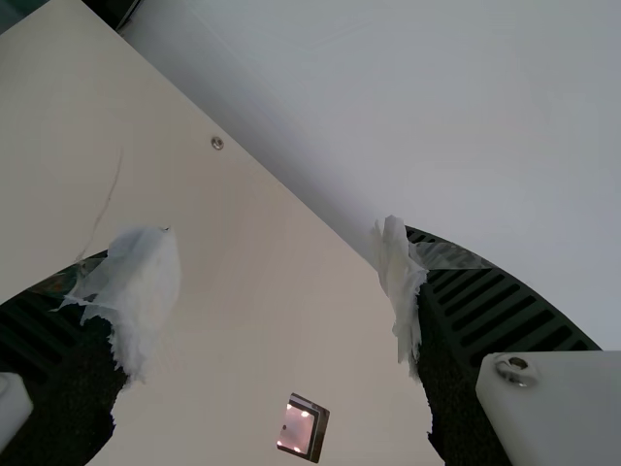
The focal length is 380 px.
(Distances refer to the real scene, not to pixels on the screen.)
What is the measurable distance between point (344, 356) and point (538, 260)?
0.283 metres

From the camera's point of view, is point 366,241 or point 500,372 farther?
point 366,241

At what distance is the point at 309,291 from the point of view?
414mm

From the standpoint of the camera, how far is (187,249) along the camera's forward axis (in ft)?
1.051

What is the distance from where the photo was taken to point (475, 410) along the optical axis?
0.216 ft

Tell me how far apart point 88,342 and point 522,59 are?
0.361m

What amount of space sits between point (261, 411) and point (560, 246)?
397 mm

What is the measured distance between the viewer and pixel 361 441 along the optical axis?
43.0cm

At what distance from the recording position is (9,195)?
23.8 centimetres

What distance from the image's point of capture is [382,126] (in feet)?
1.309

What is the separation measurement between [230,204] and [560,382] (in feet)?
1.062

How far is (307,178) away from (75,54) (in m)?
0.269

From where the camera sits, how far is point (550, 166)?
15.00 inches

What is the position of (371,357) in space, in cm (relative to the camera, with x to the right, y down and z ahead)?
(7.6, 16.3, 47.1)

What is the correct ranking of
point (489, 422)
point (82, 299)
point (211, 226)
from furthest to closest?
point (211, 226), point (82, 299), point (489, 422)

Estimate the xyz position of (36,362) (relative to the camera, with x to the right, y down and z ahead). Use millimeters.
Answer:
(-52, 26, 71)

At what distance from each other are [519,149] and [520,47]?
0.105 m

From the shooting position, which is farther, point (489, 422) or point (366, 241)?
point (366, 241)

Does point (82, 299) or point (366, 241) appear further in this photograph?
point (366, 241)

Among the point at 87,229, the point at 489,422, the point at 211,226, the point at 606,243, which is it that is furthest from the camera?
the point at 606,243

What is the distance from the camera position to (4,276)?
230 mm

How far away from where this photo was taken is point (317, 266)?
0.431m

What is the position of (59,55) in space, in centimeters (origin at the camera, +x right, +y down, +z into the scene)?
(-18.4, -12.6, 27.5)
